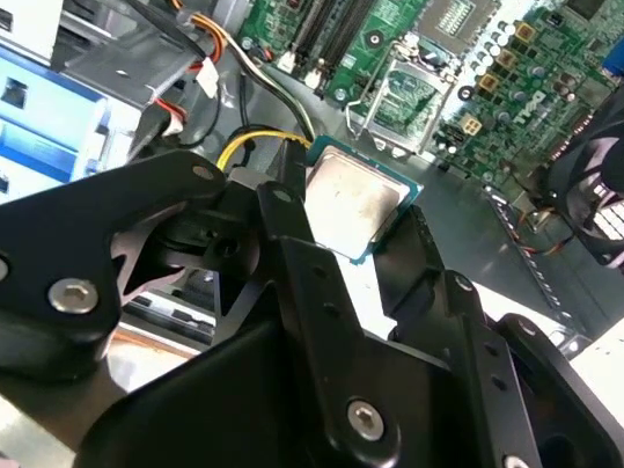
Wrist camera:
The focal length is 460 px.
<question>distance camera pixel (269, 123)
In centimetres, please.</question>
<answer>The depth is 34.5 centimetres.</answer>
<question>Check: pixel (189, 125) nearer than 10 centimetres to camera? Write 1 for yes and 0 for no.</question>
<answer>0</answer>
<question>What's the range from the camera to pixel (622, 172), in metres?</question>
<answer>About 0.240 metres from the camera.</answer>
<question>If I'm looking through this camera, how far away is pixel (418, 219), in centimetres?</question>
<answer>Looks like 14.4 centimetres.</answer>
